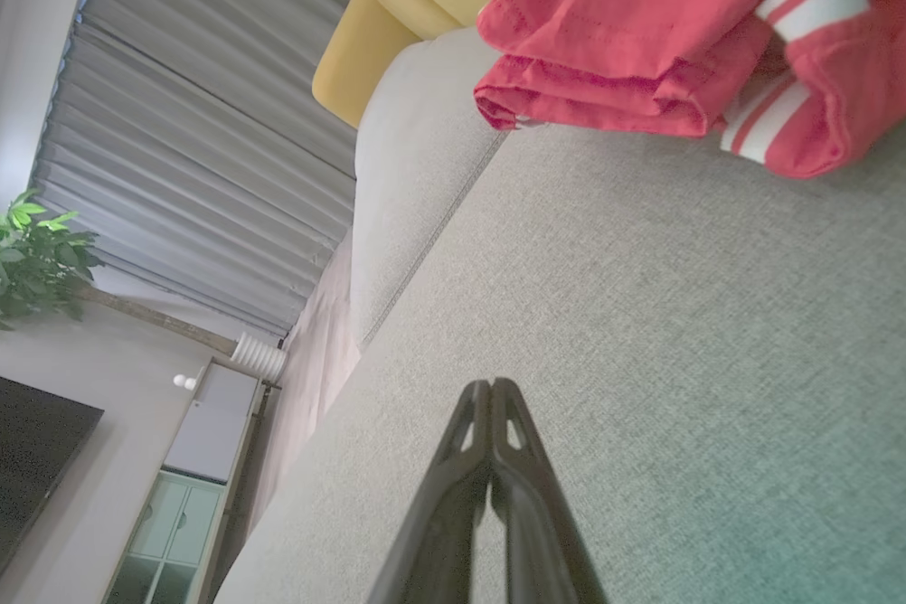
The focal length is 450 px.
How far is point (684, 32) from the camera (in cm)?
12.9
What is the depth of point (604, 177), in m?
0.219
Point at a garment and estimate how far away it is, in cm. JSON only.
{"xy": [797, 71], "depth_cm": 11.1}
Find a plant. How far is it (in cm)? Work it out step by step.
Pixel: (29, 261)
Edges: (17, 197), (35, 313)
Size in pixels = sqrt((35 - 17)**2 + (313 - 197)**2) = 117 px
Physical size ~ 72.0 cm
Distance from the camera = focal length * physical size / size in pixels = 450 * 72.0 / 117 = 276.9 cm
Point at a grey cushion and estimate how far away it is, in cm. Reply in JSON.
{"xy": [777, 341], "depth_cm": 12.8}
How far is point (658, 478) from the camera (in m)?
0.140
